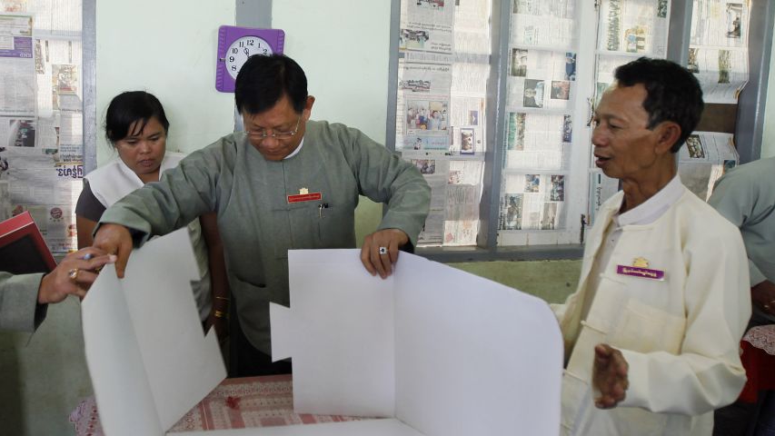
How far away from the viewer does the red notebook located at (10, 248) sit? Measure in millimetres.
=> Roughly 1879 mm
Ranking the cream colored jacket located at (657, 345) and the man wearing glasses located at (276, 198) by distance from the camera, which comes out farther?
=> The man wearing glasses
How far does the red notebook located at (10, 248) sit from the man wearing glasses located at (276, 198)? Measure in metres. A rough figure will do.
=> Roughly 0.62 m
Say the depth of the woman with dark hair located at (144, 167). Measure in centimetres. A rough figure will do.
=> Roughly 241 cm
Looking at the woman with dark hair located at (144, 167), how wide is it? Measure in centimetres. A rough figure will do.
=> Roughly 37 cm
